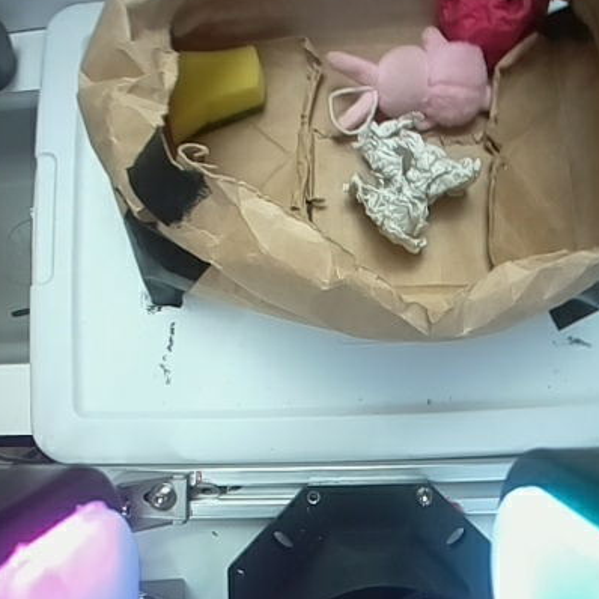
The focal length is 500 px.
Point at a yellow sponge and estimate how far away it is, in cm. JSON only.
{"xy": [220, 88], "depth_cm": 27.1}
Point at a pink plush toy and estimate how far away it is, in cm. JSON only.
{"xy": [437, 80], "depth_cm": 26.1}
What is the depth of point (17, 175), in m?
0.361
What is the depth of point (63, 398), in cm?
29.0
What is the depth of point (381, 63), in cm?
26.5
